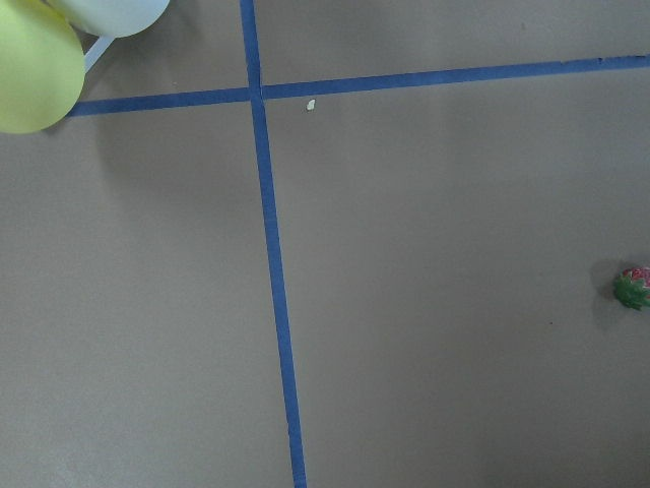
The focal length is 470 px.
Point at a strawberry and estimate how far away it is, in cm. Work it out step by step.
Location: (634, 288)
Edge pixels: (631, 268), (631, 308)
Size in pixels = 308 − 268 = 40 px
Real size ≈ 3.0 cm
Distance from the camera = focal length × real size ÷ size in pixels = 470 × 3.0 ÷ 40 = 35.2 cm
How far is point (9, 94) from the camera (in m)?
0.220
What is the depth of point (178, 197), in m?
0.348
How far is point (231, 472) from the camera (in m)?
0.368
